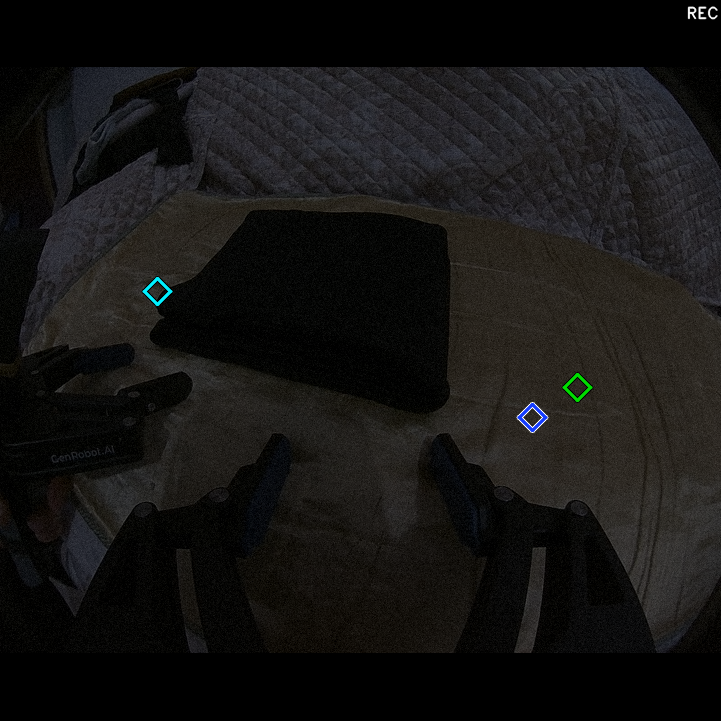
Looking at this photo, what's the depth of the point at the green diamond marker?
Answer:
13.0 cm
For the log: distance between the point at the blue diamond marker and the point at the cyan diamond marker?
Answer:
35.4 cm
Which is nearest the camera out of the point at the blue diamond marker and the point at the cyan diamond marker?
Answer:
The point at the blue diamond marker
